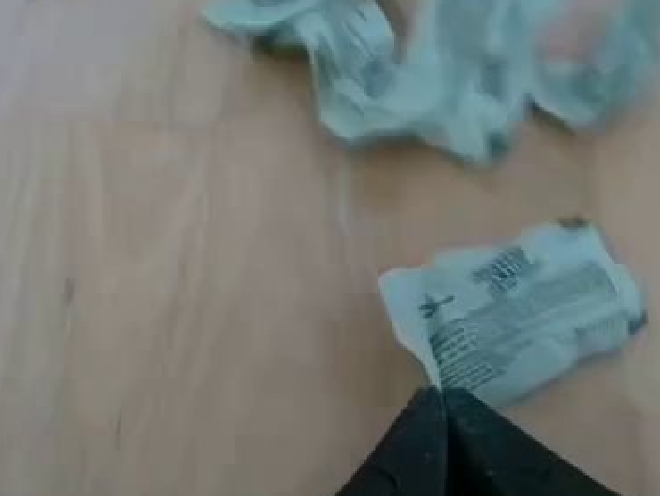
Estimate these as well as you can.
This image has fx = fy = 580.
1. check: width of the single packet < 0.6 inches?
Nope
